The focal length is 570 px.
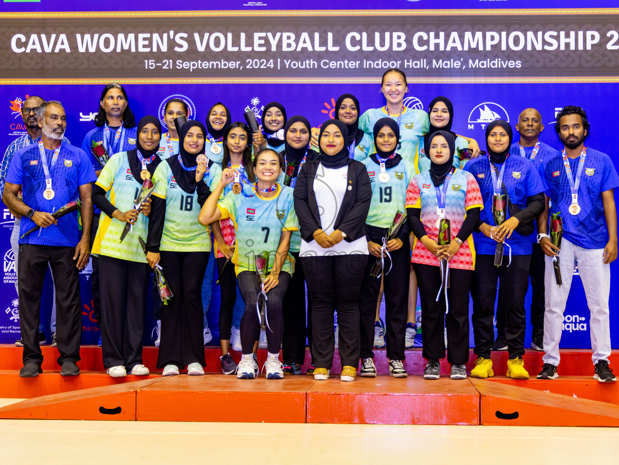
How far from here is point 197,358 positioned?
4018mm

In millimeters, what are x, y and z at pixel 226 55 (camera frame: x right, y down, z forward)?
(-736, -1580, 5104)

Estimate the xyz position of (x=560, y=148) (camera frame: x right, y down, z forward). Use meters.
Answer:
(2.16, -0.72, 4.90)

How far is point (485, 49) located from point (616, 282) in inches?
89.7

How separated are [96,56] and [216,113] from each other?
1567 millimetres

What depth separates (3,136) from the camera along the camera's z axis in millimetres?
5176

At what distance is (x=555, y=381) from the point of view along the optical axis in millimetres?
3886

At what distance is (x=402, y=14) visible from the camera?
5.02m

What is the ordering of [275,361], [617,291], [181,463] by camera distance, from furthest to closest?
[617,291], [275,361], [181,463]

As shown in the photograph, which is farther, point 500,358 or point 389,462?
point 500,358

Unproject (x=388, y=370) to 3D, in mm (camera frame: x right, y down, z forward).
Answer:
(594, 1034, 4272)

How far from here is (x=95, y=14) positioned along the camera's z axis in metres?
5.19

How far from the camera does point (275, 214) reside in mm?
3842

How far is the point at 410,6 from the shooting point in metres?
5.02

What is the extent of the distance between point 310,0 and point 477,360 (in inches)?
132

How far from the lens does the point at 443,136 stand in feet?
12.7

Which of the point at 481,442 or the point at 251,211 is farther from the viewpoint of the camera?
the point at 251,211

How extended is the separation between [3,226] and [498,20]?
4.74 metres

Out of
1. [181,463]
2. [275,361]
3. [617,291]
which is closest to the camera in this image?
[181,463]

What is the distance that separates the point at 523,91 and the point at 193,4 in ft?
9.89

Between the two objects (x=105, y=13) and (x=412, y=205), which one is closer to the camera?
(x=412, y=205)

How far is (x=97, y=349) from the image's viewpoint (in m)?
4.46

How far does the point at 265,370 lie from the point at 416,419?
1.27 metres
